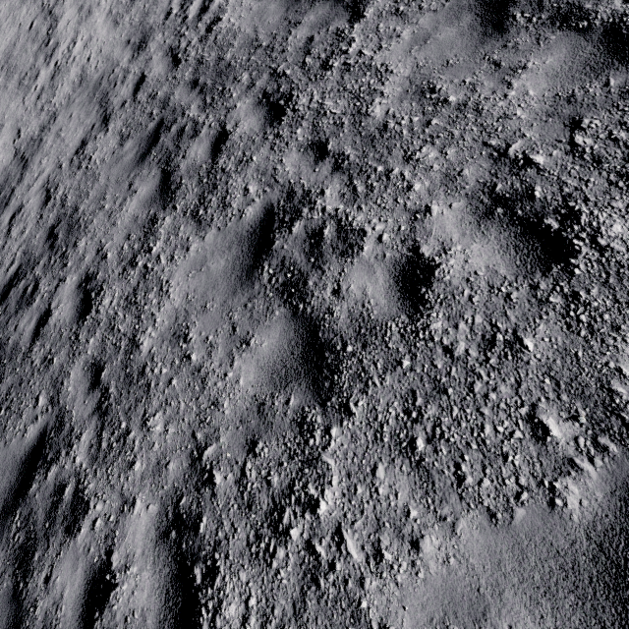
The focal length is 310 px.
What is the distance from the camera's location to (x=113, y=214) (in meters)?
5.55

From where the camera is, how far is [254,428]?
2.92 meters

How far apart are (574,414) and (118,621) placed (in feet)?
13.1

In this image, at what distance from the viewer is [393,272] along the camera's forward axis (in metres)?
2.99

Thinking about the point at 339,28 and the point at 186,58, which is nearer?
the point at 339,28

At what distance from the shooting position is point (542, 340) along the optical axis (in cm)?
230

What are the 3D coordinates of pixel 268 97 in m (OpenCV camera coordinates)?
(-0.72, -3.43, 4.98)

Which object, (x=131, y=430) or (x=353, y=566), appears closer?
(x=353, y=566)

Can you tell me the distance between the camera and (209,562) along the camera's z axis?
260 centimetres

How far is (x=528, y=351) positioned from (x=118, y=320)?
475 centimetres

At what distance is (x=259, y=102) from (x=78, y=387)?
16.3 ft

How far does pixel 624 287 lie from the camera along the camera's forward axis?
223 centimetres

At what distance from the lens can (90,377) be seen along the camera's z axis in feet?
13.5

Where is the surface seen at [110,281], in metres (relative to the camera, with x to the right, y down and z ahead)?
(-3.11, -0.50, 4.79)

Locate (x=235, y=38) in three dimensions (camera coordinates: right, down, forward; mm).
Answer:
(-1577, -5496, 6270)

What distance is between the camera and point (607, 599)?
5.61 ft

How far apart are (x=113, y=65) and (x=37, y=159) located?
3116mm

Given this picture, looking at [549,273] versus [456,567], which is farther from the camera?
[549,273]

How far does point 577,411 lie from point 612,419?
0.58ft

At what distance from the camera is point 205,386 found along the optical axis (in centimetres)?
334

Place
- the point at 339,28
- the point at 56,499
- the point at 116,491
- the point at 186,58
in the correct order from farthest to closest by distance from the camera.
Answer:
the point at 186,58 > the point at 339,28 > the point at 56,499 > the point at 116,491

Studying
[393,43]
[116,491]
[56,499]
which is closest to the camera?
[116,491]

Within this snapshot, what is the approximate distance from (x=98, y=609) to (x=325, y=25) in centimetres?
803
